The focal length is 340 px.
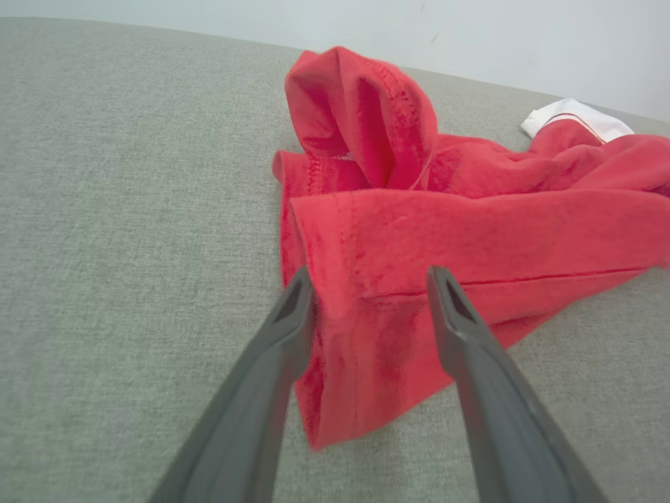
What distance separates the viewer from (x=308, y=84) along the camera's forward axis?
0.151 meters

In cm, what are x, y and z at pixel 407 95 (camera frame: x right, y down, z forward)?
(2.7, -5.7, 12.4)

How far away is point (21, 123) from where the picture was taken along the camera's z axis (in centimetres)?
19.5

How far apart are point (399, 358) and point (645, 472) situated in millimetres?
119

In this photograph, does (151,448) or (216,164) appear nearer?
(151,448)

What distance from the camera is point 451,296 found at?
0.301 ft

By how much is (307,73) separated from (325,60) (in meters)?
0.011

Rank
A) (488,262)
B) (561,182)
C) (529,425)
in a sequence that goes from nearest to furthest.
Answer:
(529,425)
(488,262)
(561,182)

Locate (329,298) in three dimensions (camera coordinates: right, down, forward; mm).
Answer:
(-1, 14, 99)

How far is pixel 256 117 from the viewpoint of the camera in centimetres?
22.5

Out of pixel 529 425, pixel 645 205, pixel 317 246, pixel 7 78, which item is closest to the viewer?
pixel 529 425

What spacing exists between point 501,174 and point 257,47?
28.2 centimetres

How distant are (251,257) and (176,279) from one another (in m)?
0.031

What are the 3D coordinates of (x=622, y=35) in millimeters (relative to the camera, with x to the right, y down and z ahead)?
(504, -381, 545)

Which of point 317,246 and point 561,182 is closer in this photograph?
point 317,246

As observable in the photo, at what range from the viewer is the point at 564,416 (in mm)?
131

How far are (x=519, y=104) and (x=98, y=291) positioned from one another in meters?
0.391

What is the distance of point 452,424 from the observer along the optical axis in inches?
4.86

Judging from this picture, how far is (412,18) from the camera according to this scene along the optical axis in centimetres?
52.2

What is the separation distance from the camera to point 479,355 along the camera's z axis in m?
0.072

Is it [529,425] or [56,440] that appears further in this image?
[56,440]

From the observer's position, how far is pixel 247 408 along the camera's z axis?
6.5 centimetres

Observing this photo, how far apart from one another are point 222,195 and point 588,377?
0.196 metres
